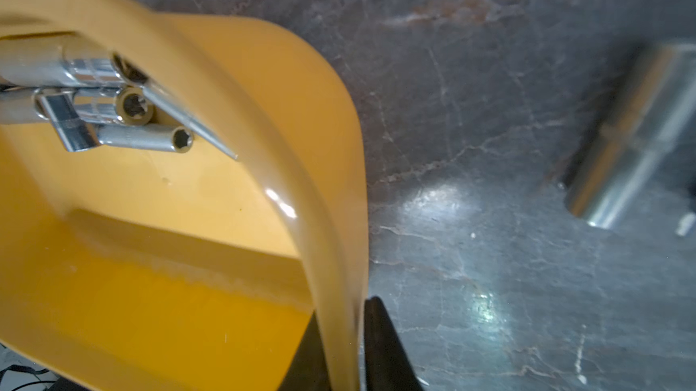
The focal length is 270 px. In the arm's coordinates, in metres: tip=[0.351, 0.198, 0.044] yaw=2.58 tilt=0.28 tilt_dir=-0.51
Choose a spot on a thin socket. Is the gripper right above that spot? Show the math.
Thin socket: at (160, 137)
Spot straight below the gripper: (372, 237)
Error right in the image ≈ -0.094 m
Error up in the image ≈ 0.042 m
Image right, in the arm's axes = (cos(yaw), sin(yaw)) = (cos(2.58), sin(2.58)) = (-0.846, 0.533)
Image up, in the arm's axes = (-sin(yaw), cos(yaw)) = (-0.533, -0.846)
Move = error right × image right + error up × image up = -0.094 × (-0.846, 0.533) + 0.042 × (-0.533, -0.846) = (0.057, -0.086) m
Goal = tip + move = (0.351, 0.198) + (0.057, -0.086) = (0.408, 0.112) m
Distance to move = √(0.057² + (-0.086)²) = 0.103 m
Lined up (within 0.02 m)? 0.103 ≥ 0.02, so no
